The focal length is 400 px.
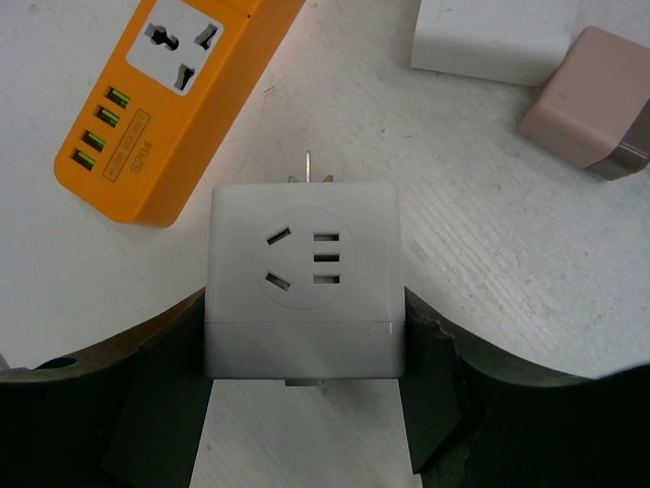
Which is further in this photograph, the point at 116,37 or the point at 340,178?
the point at 116,37

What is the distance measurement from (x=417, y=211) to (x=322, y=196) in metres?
0.072

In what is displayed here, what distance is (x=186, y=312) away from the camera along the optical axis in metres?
0.112

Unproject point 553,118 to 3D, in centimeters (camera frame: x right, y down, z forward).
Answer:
(8.5, -4.9, 14.7)

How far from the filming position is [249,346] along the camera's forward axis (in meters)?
0.111

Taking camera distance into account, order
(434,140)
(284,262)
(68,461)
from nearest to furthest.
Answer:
(68,461)
(284,262)
(434,140)

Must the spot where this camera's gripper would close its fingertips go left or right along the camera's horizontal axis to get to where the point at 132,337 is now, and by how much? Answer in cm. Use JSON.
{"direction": "left", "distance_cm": 3.9}

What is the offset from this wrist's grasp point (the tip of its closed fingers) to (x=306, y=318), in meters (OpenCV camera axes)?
(0.001, 0.003, -0.037)

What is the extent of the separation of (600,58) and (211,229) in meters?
0.150

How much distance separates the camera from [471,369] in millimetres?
73

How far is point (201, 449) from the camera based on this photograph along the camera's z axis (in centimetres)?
19.6

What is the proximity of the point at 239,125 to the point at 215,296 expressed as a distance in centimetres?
10.9

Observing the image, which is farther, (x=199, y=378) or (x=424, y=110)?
(x=424, y=110)

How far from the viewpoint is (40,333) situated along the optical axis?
0.212 meters

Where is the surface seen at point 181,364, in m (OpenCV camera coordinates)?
(-0.038, 0.030, 0.104)

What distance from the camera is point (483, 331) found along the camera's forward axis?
0.572 ft

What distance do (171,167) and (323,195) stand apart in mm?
84

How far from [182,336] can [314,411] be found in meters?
0.103

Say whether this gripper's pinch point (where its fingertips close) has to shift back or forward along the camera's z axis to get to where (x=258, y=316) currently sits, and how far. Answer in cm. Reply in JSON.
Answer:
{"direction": "back", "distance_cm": 3.7}

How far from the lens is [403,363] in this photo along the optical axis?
0.111 metres

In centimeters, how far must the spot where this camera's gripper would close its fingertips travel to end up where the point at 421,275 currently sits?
5.8

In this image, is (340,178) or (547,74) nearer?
(547,74)

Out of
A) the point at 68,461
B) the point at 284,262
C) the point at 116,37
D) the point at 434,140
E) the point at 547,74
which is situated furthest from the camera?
the point at 116,37

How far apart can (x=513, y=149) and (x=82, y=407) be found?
177 mm

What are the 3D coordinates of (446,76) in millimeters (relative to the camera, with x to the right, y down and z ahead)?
(54, -78, 177)

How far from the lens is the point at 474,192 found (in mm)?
175

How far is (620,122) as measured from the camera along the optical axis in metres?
0.141
